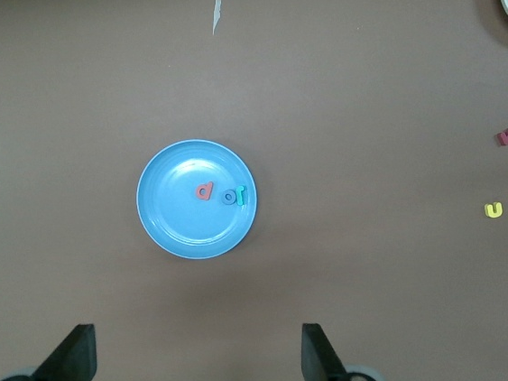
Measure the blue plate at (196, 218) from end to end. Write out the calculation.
Actual size ≈ 19.7 cm
Opposite edges: (154, 156), (239, 241)
Apparent size = sqrt((239 - 154)^2 + (241 - 156)^2) = 120 px
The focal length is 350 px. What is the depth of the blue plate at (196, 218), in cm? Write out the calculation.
Distance from the camera = focal length * actual size / apparent size = 350 * 19.7 / 120 = 57.5 cm
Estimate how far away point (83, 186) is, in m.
0.595
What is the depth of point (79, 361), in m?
0.133
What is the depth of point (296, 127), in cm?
57.6
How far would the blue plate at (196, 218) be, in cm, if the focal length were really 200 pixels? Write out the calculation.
Distance from the camera = focal length * actual size / apparent size = 200 * 19.7 / 120 = 32.8 cm
